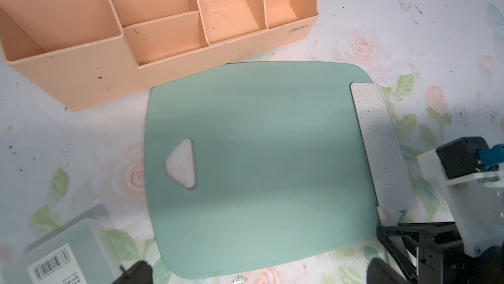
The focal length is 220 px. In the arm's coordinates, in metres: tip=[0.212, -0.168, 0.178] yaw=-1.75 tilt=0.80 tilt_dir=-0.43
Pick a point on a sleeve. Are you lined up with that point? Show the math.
Sleeve: pixel (61, 270)
Where the gripper would land if lowered vertically: (223, 222)
Offset right in the picture ~ -0.142 m
Offset up in the picture ~ -0.034 m
Picture right, in the arm's axes = (cos(yaw), sin(yaw)) = (cos(-1.75), sin(-1.75)) = (-0.178, -0.984)
Picture up, in the arm's axes = (-sin(yaw), cos(yaw)) = (0.984, -0.178)
Move = offset right * picture right + offset up * picture up = -0.142 * (-0.178, -0.984) + (-0.034) * (0.984, -0.178) = (-0.008, 0.146) m
New position = tip + move = (0.212, -0.168) + (-0.008, 0.146) = (0.204, -0.022) m
Length of the move = sqrt((-0.008)**2 + 0.146**2) = 0.146 m
Lined up (within 0.02 m)? 0.146 >= 0.02, so no
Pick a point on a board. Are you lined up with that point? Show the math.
Board: pixel (258, 164)
Where the gripper would land if lowered vertically: (223, 222)
Offset right in the picture ~ 0.040 m
Offset up in the picture ~ 0.063 m
Picture right, in the arm's axes = (cos(yaw), sin(yaw)) = (cos(-1.75), sin(-1.75)) = (-0.178, -0.984)
Picture up, in the arm's axes = (-sin(yaw), cos(yaw)) = (0.984, -0.178)
Move = offset right * picture right + offset up * picture up = 0.040 * (-0.178, -0.984) + 0.063 * (0.984, -0.178) = (0.055, -0.051) m
New position = tip + move = (0.212, -0.168) + (0.055, -0.051) = (0.267, -0.219) m
Length of the move = sqrt(0.055**2 + (-0.051)**2) = 0.075 m
Lined up (within 0.02 m)? 0.075 >= 0.02, so no
